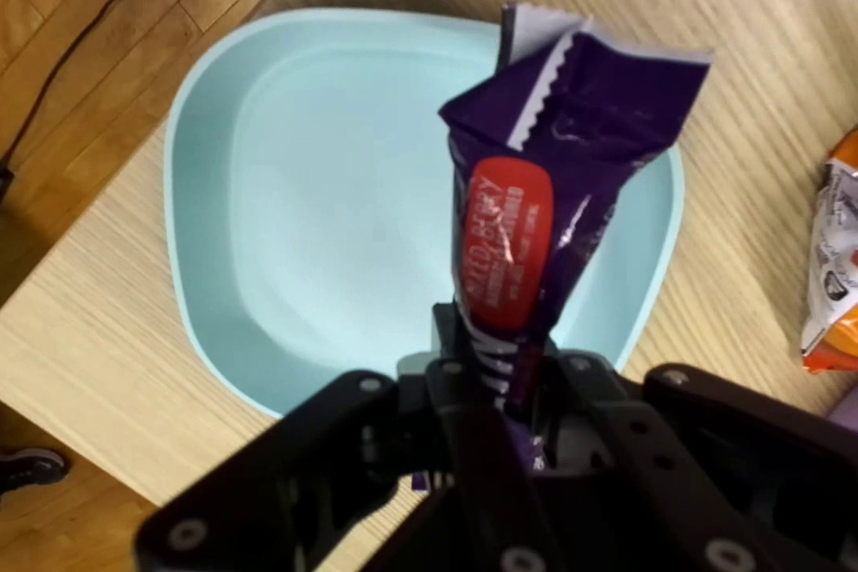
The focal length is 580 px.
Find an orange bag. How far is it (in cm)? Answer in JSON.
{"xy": [840, 340], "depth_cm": 21.1}
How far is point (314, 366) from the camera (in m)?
0.290
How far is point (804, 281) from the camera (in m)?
0.235
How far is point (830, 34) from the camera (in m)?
0.189
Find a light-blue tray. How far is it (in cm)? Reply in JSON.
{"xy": [307, 161], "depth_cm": 23.7}
